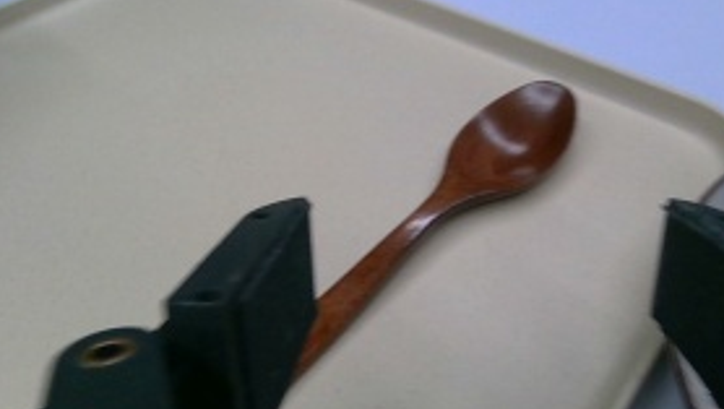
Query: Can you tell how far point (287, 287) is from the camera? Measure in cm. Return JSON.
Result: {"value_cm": 8.9}
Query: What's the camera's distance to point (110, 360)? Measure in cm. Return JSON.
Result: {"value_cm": 7.2}
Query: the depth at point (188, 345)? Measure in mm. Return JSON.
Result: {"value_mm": 74}
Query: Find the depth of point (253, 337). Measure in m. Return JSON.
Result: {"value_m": 0.077}
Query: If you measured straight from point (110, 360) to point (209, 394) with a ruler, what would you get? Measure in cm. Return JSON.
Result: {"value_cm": 1.3}
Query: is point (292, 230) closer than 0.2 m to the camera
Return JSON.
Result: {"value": true}
